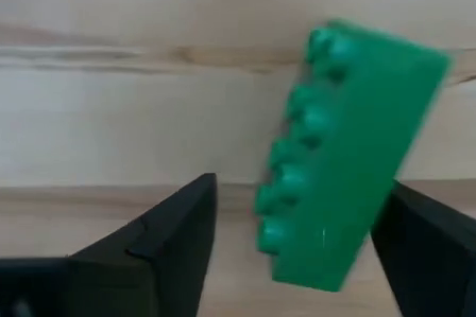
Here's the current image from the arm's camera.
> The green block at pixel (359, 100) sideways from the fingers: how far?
1.0 cm right
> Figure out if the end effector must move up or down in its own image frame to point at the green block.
up
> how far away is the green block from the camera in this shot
7.3 cm
